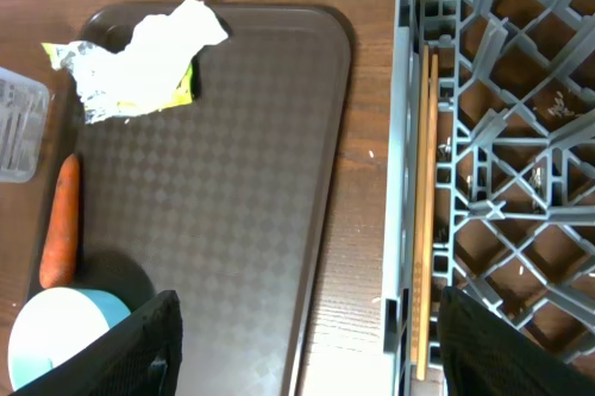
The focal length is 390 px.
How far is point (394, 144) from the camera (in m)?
0.224
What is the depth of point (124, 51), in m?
0.376
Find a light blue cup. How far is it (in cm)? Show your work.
Location: (67, 316)
Edge pixels: (8, 356), (105, 291)
Apparent size = sqrt((105 - 8)**2 + (356 - 291)**2) = 117 px
Real size ~ 11.1 cm
Distance from the camera = focal length * real size / apparent size = 390 * 11.1 / 117 = 37.0 cm
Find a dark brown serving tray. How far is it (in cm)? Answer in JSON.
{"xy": [207, 182], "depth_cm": 36.6}
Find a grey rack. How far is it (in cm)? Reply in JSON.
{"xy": [564, 211], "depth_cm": 26.2}
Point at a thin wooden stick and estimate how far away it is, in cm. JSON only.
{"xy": [428, 207], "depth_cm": 28.5}
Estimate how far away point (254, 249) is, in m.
0.347
